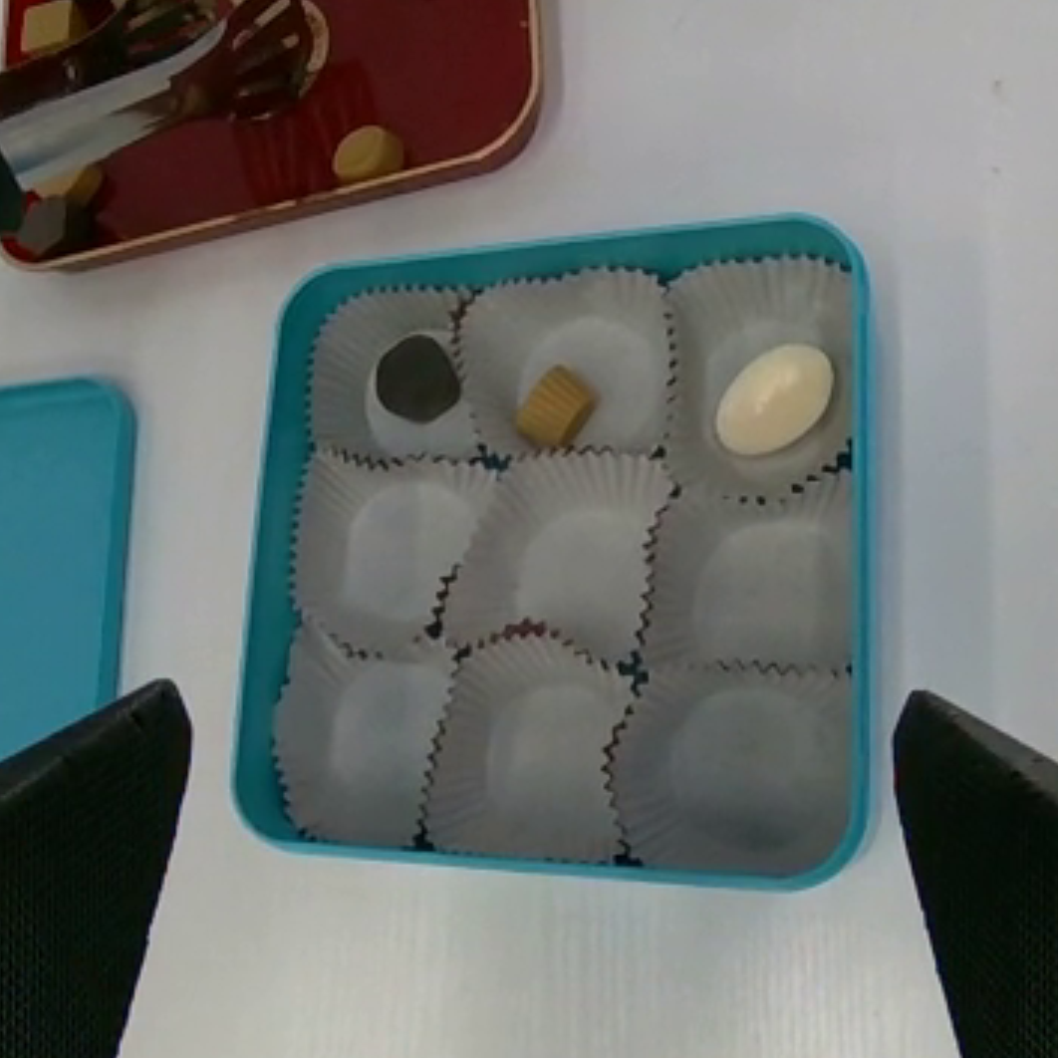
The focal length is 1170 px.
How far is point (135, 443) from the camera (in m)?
0.453
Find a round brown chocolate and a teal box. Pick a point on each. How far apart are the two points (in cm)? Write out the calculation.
Round brown chocolate: pixel (416, 384), depth ~ 40.0 cm
Teal box: pixel (661, 249), depth ~ 35.2 cm
Difference in the image plane ~ 8.6 cm
Depth difference = 40.0 - 35.2 = 4.8 cm
Straight-line distance = sqrt(difference in the image plane**2 + depth difference**2) = sqrt(8.6**2 + 4.8**2) = 9.8 cm
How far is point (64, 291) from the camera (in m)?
0.480
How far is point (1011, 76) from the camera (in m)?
0.368
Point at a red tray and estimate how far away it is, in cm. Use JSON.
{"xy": [437, 67], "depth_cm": 43.7}
